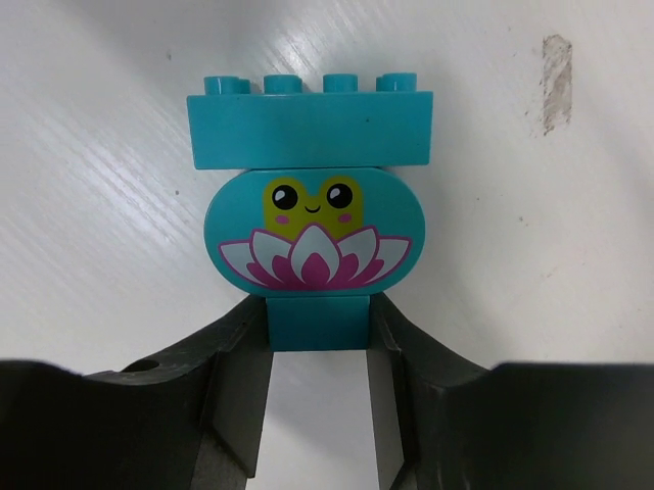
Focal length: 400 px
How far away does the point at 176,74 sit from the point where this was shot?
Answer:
~13.1 cm.
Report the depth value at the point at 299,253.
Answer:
~11.5 cm.
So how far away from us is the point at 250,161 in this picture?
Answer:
~10.5 cm.
